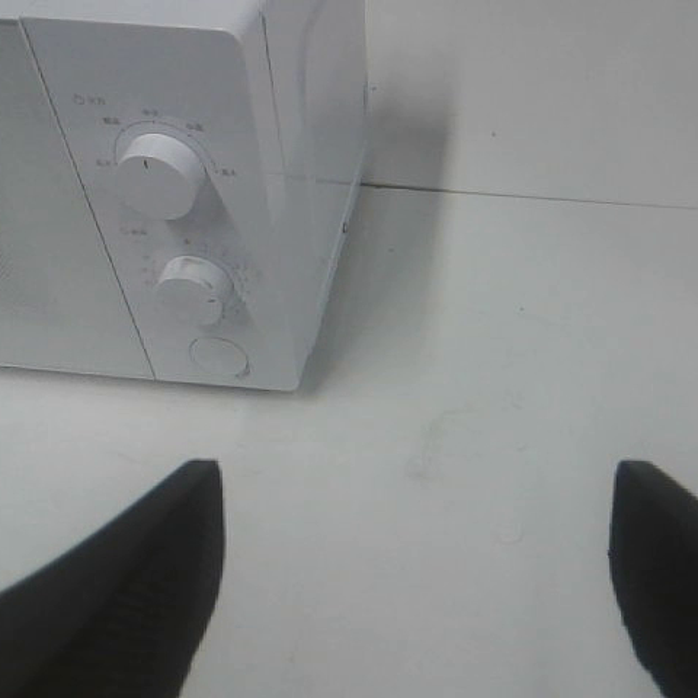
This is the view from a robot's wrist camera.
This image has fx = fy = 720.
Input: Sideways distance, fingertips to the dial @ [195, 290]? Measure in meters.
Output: left: 0.112
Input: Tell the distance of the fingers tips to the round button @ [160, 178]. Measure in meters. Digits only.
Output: 0.260
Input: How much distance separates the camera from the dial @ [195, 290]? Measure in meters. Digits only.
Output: 0.381
